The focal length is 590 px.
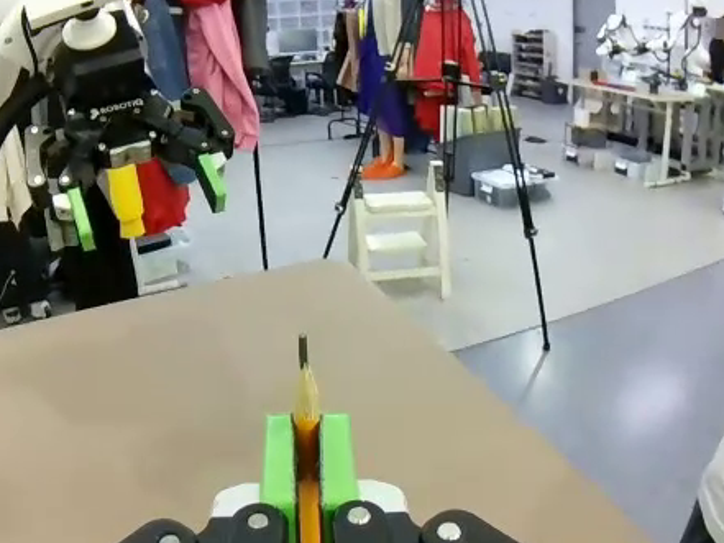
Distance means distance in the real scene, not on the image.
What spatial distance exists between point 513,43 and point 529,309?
15.610ft

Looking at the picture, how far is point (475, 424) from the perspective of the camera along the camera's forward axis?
54.6 cm

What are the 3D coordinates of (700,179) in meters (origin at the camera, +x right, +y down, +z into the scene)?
(3.023, -0.822, 4.698)

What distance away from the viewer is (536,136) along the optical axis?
5.720 m

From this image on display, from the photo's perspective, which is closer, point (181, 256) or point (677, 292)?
point (677, 292)

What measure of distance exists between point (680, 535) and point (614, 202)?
3065 millimetres

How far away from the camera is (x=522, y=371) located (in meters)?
2.264

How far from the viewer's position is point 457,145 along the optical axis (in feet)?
13.444

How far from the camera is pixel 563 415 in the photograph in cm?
200.3

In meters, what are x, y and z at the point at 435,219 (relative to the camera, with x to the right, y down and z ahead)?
(0.346, -0.244, 2.768)

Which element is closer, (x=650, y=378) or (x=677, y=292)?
(x=650, y=378)

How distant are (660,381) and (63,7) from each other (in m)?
2.349

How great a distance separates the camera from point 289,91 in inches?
240.14

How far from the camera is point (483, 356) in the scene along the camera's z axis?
7.803ft

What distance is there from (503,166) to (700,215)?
1528mm

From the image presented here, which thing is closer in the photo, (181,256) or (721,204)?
(181,256)

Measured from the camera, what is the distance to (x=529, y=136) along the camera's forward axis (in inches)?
224.96

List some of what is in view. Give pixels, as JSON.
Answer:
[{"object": "pencil", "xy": [307, 412]}]
